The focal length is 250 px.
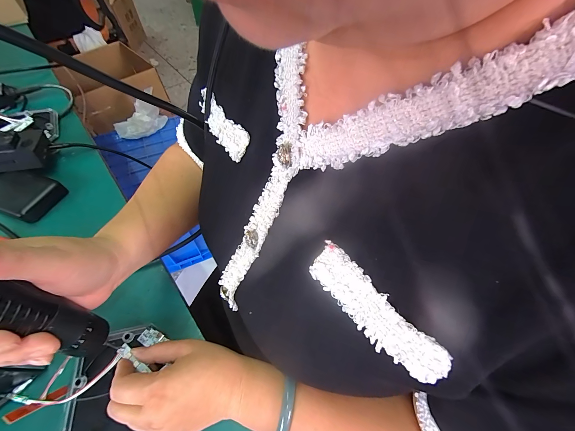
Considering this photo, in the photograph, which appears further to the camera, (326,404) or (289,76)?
(326,404)

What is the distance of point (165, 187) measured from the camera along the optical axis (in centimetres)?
30.2

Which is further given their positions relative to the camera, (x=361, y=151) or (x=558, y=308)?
(x=361, y=151)

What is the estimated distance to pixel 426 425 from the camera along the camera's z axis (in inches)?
7.24

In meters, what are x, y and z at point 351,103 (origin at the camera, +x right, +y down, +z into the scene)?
(0.035, -0.061, 0.137)

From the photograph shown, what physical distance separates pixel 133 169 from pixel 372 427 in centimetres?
106.9

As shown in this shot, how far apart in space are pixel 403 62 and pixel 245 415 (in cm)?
29.7

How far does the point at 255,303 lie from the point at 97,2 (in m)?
2.210

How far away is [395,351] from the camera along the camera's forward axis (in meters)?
0.132

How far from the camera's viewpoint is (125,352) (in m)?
0.268

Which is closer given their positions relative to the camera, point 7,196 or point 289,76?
point 289,76

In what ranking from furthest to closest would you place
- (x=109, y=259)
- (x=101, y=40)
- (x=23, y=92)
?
(x=101, y=40) → (x=23, y=92) → (x=109, y=259)

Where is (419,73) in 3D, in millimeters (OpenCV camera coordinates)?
(57, -61, 108)

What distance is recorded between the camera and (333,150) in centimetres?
14.5

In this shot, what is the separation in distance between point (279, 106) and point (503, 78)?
11.9 cm

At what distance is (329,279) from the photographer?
154 mm

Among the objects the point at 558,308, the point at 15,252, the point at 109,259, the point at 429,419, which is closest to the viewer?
the point at 558,308

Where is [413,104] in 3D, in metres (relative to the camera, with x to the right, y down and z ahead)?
(0.055, -0.049, 0.110)

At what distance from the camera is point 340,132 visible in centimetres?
13.7

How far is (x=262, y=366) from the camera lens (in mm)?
254

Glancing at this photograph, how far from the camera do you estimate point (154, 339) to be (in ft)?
0.968

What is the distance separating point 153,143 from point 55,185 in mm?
722

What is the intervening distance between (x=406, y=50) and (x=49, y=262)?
0.236m
